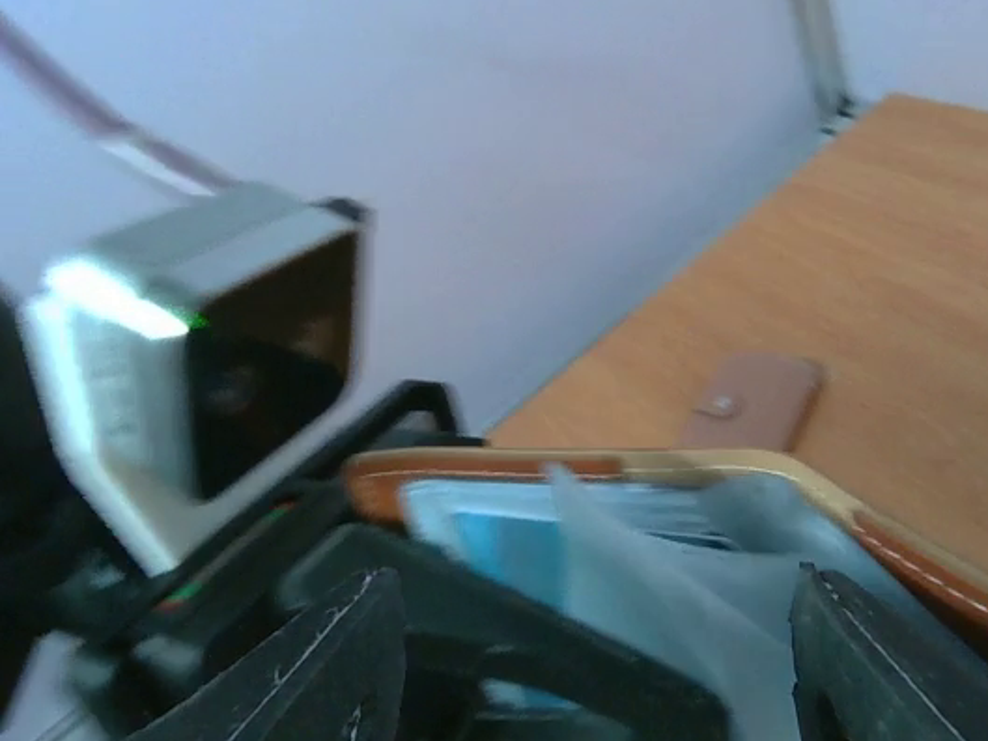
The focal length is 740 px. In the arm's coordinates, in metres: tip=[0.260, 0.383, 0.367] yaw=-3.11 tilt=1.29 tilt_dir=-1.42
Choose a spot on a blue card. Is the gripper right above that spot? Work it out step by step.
Blue card: at (501, 544)
Going straight down, the gripper lands at: (695, 721)
Gap right in the picture ≈ -0.028 m
Gap up in the picture ≈ 0.029 m
Picture right, in the arm's axes = (cos(yaw), sin(yaw)) = (cos(-3.11), sin(-3.11)) = (-1.000, -0.032)
Picture up, in the arm's axes = (-sin(yaw), cos(yaw)) = (0.032, -1.000)
Move = gap right × picture right + gap up × picture up = -0.028 × (-1.000, -0.032) + 0.029 × (0.032, -1.000) = (0.029, -0.028) m
New position = tip + move = (0.260, 0.383) + (0.029, -0.028) = (0.289, 0.355) m
Length of the move = √(0.029² + (-0.028)²) = 0.040 m
Lined up (within 0.02 m)? 0.040 ≥ 0.02, so no
